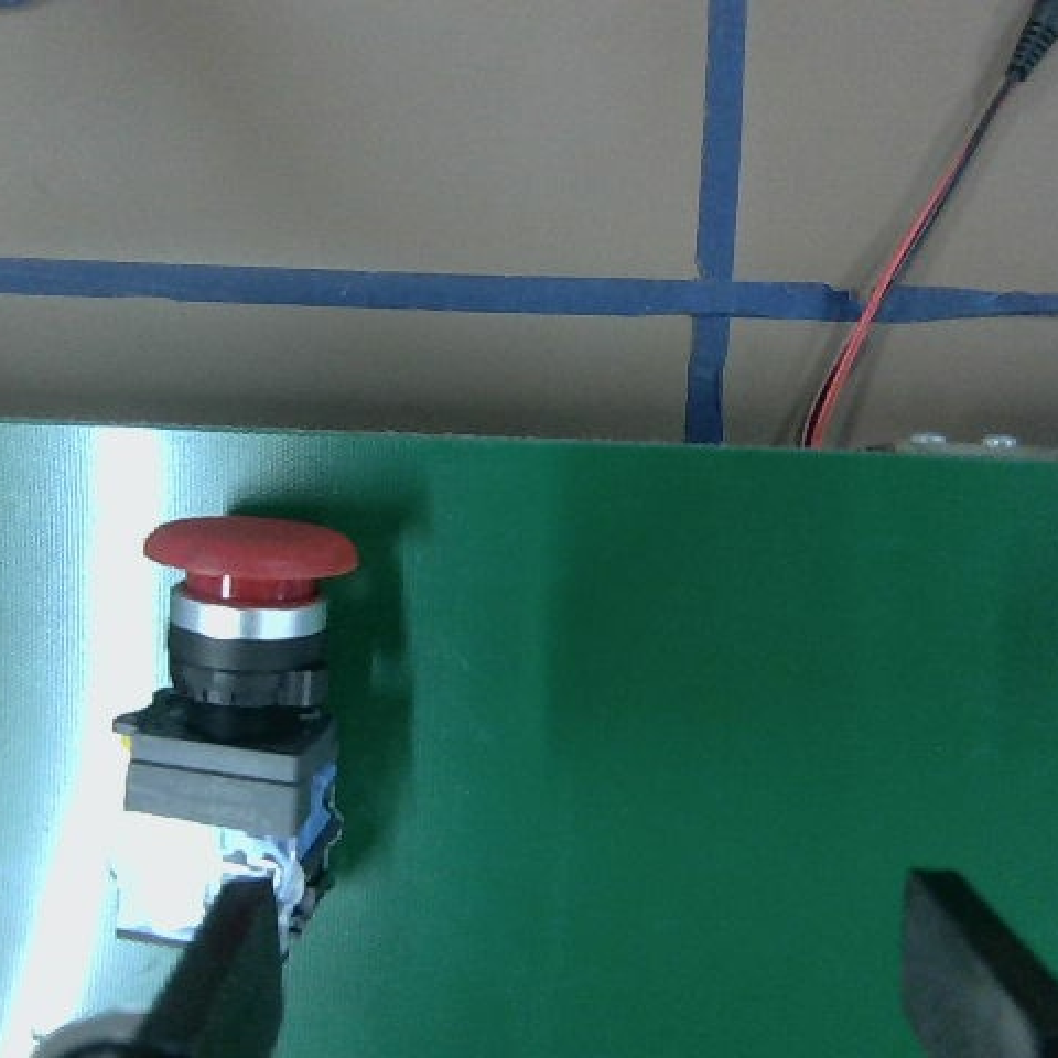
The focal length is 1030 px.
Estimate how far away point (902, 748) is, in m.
0.21
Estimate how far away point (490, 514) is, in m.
0.21
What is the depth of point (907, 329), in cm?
27.4
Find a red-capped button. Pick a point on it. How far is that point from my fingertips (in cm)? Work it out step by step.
Where the fingertips would meet: pixel (584, 898), depth ≈ 16.0 cm
Red-capped button: pixel (243, 560), depth ≈ 19.3 cm
Ahead = object depth − fingertip depth = 19.3 − 16.0 = 3.3 cm
Right of the fingertips ≈ -6.2 cm
Down from the fingertips ≈ -5.2 cm
Straight-line distance = √(ahead² + right² + down²) = √(3.3² + (-6.2)² + (-5.2)²) = 8.7 cm
